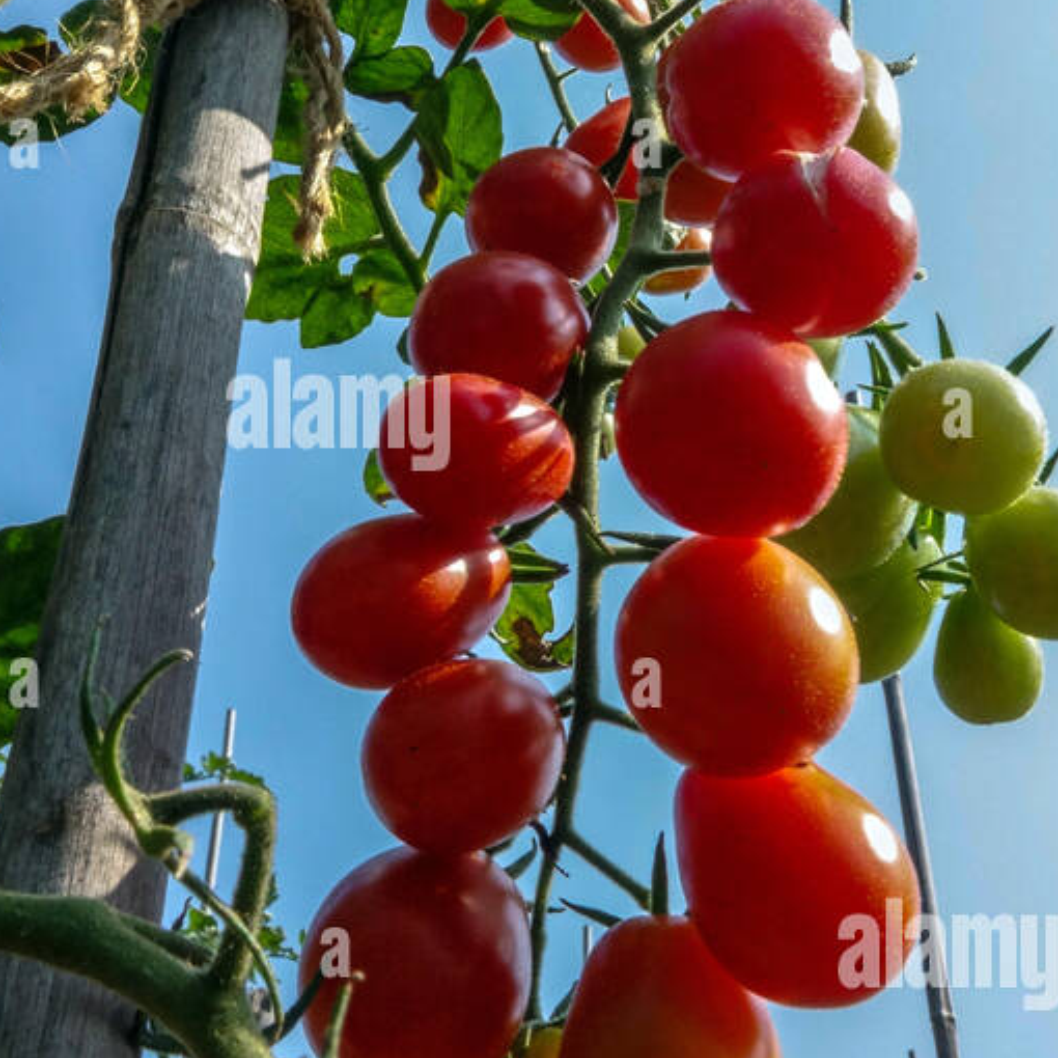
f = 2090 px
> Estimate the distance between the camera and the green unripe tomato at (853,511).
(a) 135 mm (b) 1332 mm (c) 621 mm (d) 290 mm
(d) 290 mm
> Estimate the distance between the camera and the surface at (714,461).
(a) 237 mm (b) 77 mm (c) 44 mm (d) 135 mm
(a) 237 mm
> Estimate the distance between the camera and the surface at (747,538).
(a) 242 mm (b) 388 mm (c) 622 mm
(a) 242 mm
